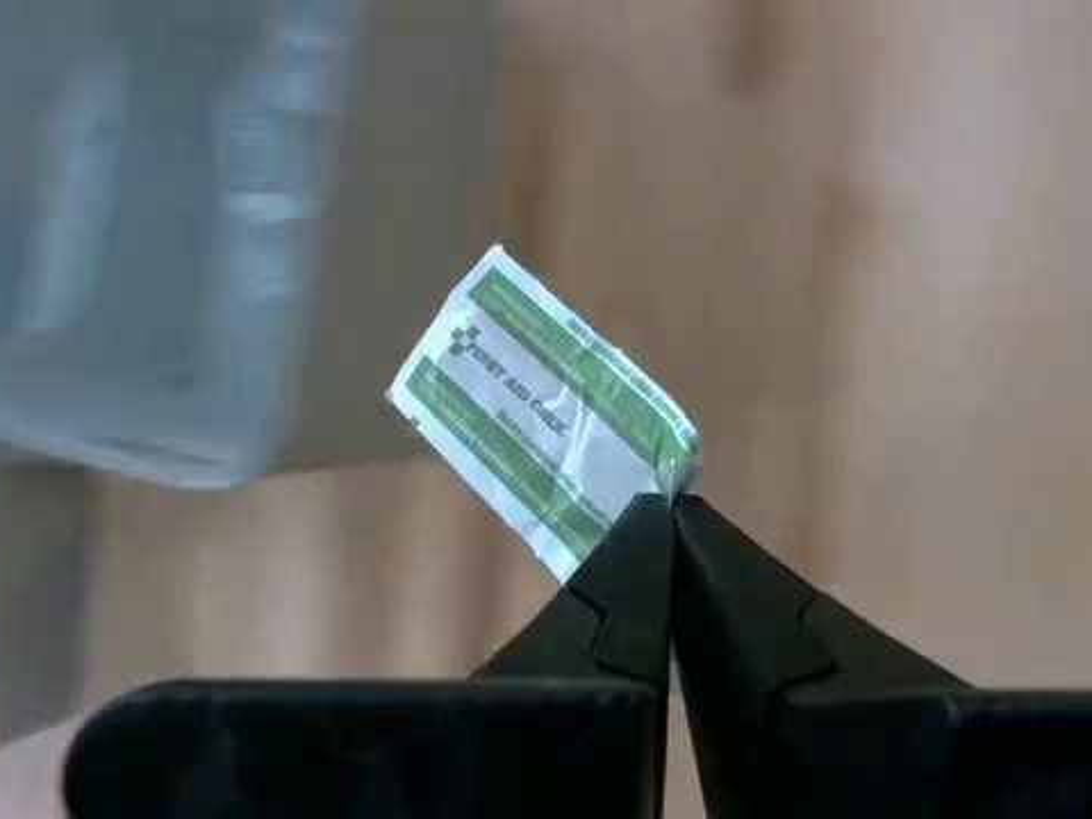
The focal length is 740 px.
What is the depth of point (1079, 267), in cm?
17.9
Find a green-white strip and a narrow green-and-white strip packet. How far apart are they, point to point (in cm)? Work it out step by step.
Green-white strip: pixel (622, 406), depth: about 11.3 cm
Narrow green-and-white strip packet: pixel (551, 422), depth: about 11.4 cm
Difference across the image: about 1.1 cm
Depth difference = 11.4 - 11.3 = 0.1 cm
Total distance = sqrt(difference across the image^2 + depth difference^2) = sqrt(1.1^2 + 0.1^2) = 1.1 cm
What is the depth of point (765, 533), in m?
0.209
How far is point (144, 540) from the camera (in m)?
0.321
